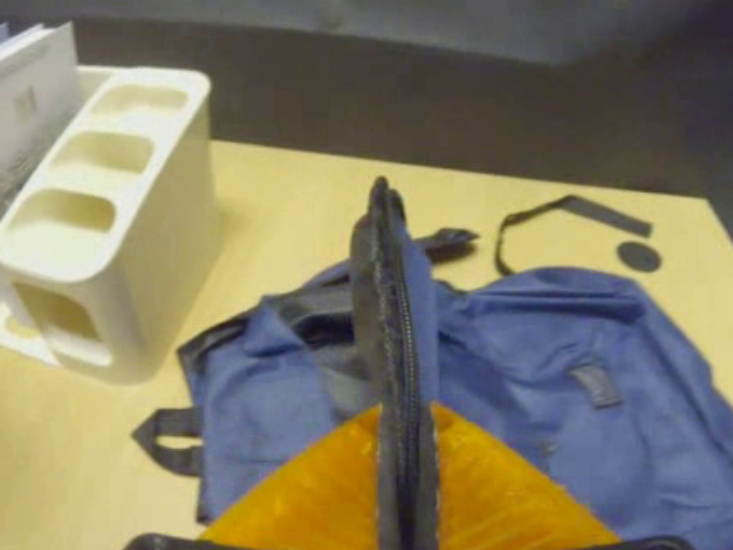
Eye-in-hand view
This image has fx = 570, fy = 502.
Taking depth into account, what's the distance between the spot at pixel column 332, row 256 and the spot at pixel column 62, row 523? 0.403 meters
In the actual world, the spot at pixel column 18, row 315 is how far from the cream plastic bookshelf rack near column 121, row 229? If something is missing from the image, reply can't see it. 0.214 meters
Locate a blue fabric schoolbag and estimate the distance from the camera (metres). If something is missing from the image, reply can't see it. column 584, row 403, 0.382 meters
